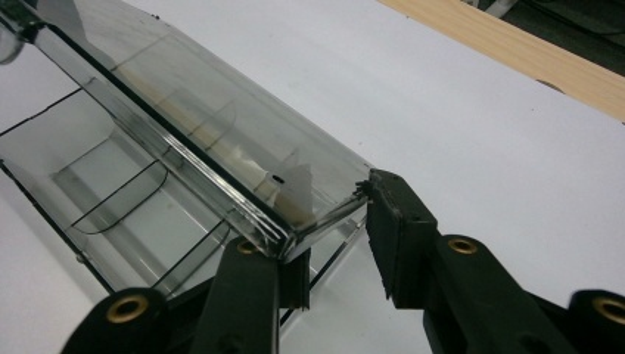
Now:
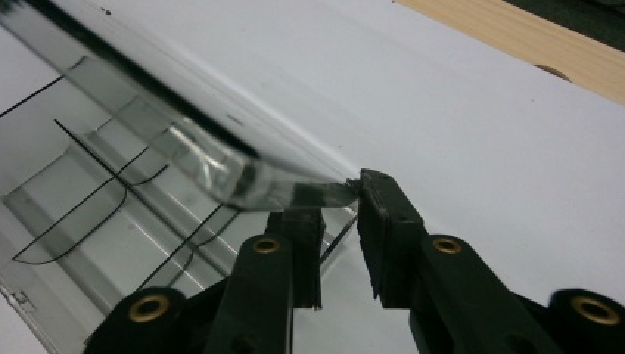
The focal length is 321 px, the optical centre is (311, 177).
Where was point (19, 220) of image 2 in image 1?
[68, 196]
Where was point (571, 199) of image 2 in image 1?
[567, 197]
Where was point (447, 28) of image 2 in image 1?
[457, 43]
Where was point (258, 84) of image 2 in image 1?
[286, 85]
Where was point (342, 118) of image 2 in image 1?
[363, 118]
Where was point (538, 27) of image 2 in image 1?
[538, 46]
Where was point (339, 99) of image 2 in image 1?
[360, 101]
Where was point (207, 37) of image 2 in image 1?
[238, 41]
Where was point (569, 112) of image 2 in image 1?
[566, 122]
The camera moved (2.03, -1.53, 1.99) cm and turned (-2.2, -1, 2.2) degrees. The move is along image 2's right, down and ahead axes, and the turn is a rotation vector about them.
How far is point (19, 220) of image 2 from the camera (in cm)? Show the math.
Match in image 1: (68, 196)
Lens distortion: small
Corrected for the turn = (68, 196) rotated by (2.2, 1, -2.2) degrees = (78, 193)
Shift in x = 78 - 19 = 59 px
Pixels from centre = 78 - 311 = -233 px
Depth = (focal length × move right - pixels from centre × move ahead) / shift = (321 × 2.03 - (-233) × 1.99) / 59 = (651.63 - (-463.67)) / 59 = 1115.3 / 59 = 18.9 cm
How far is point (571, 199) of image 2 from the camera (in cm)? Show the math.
Match in image 1: (567, 197)
Lens distortion: small
Corrected for the turn = (567, 197) rotated by (2.2, 1, -2.2) degrees = (576, 175)
Shift in y = 175 - 199 = -24 px
Pixels from centre = 175 - 177 = -2 px
Depth = (focal length × move down - pixels from centre × move ahead) / shift = (321 × (-1.53) - (-2) × 1.99) / (-24) = (-491.13 - (-3.98)) / (-24) = -487.15 / (-24) = 20.3 cm
